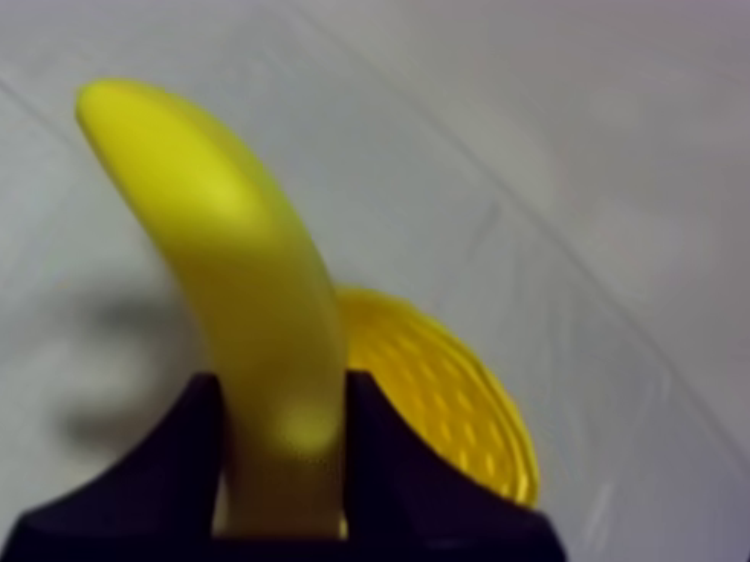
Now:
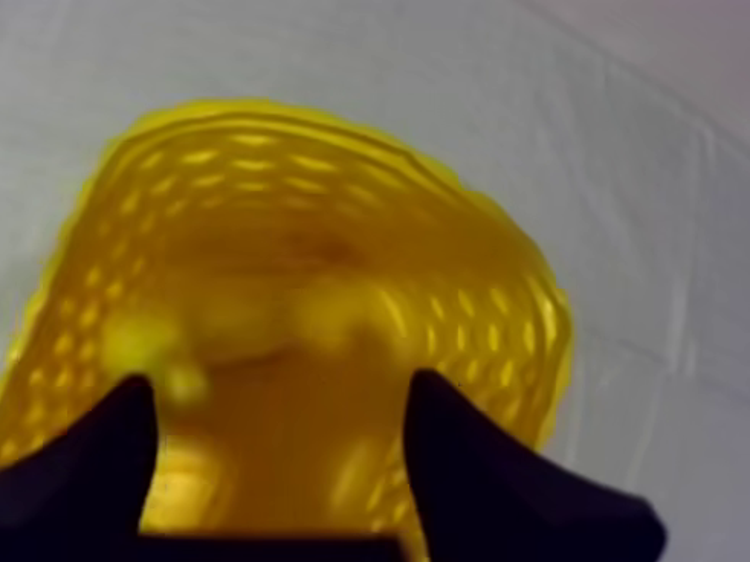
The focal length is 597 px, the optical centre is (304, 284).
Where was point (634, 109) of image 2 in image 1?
[620, 334]
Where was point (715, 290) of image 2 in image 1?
[639, 486]
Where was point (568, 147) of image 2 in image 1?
[563, 353]
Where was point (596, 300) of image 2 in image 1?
[548, 471]
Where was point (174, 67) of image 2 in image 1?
[306, 205]
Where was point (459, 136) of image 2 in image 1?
[489, 325]
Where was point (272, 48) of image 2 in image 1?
[380, 215]
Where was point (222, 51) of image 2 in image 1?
[344, 204]
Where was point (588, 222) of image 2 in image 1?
[560, 412]
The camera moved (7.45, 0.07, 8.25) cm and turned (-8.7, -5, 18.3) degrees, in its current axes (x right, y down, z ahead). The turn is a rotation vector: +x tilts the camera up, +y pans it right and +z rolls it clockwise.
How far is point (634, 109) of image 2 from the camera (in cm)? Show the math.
Match in image 1: (620, 334)
Lens distortion: too large to triangulate
Estimated depth ≈ 33.0 cm
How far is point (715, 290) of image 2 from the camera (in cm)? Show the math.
Match in image 1: (639, 486)
Lens distortion: too large to triangulate
Estimated depth ≈ 33.1 cm
